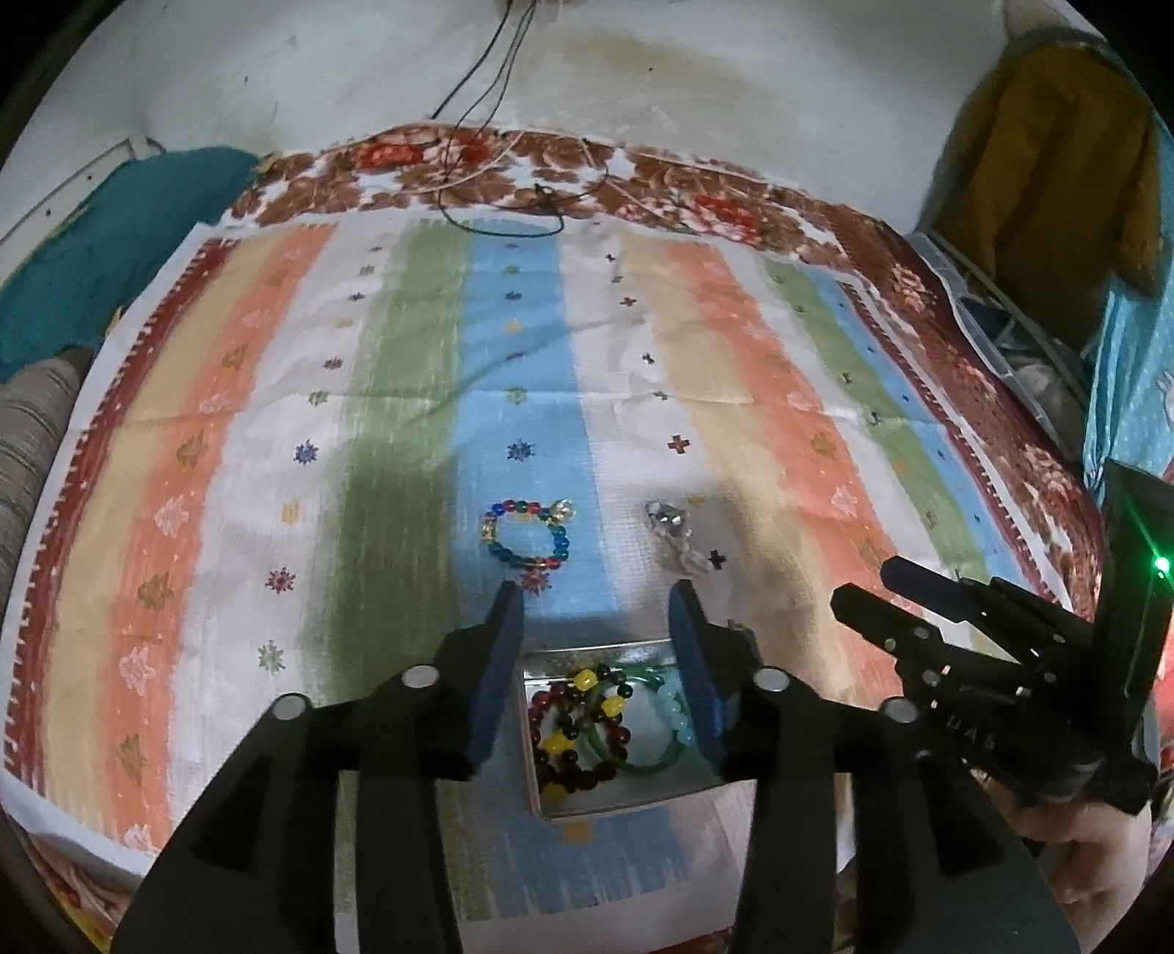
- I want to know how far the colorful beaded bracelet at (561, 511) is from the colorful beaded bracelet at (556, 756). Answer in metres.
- 0.18 m
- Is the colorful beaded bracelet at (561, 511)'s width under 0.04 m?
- No
